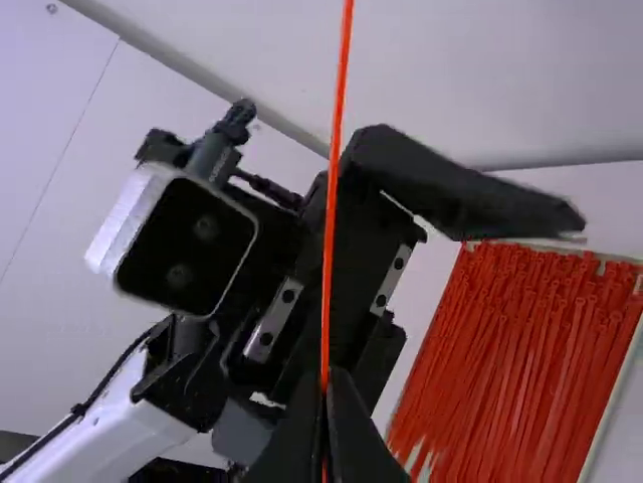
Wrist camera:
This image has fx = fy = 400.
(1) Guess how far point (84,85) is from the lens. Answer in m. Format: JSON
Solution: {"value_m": 0.734}
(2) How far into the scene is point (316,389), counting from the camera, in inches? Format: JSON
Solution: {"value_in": 3.1}
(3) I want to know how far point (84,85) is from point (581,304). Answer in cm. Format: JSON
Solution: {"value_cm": 87.3}
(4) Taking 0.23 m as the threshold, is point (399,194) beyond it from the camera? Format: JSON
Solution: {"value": false}
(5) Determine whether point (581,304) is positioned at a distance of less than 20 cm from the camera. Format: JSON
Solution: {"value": false}
